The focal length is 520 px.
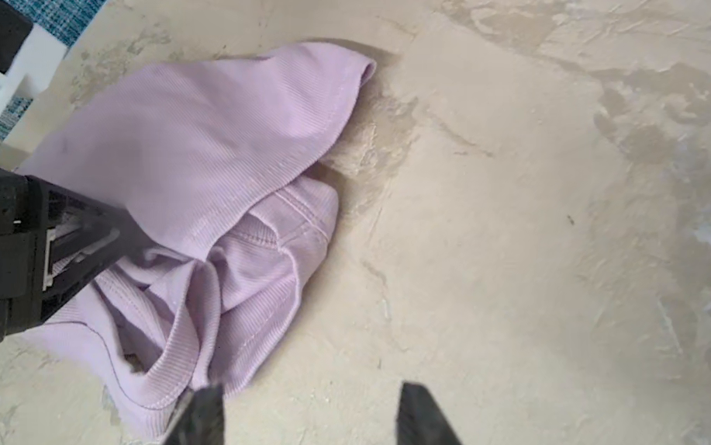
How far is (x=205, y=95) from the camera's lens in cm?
34.2

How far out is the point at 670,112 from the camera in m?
0.243

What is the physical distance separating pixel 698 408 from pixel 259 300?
189mm

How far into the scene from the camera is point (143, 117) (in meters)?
0.332

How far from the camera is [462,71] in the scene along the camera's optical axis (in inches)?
11.68

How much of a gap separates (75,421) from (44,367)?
0.052 metres

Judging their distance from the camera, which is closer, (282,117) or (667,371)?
(667,371)

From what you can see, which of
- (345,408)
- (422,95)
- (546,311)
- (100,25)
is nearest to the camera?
(546,311)

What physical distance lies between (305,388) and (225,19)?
0.287m

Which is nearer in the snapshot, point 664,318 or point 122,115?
point 664,318

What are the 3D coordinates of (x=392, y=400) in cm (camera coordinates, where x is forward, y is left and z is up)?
(25.3, -1.5, -7.1)

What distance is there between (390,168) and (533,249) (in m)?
0.085

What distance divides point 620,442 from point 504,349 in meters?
0.048

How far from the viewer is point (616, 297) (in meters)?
0.229

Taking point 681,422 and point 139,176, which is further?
point 139,176

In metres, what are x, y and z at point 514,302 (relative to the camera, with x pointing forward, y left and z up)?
(0.245, -0.068, -0.030)

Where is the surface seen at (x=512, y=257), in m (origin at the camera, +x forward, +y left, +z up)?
(0.252, -0.070, -0.012)

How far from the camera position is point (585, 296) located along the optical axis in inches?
9.23

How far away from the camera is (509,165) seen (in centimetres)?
26.7

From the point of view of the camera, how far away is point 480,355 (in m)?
0.244

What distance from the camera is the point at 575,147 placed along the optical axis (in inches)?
10.06

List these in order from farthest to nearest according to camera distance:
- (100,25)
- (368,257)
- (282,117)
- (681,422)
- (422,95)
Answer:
(100,25) > (282,117) > (422,95) > (368,257) > (681,422)
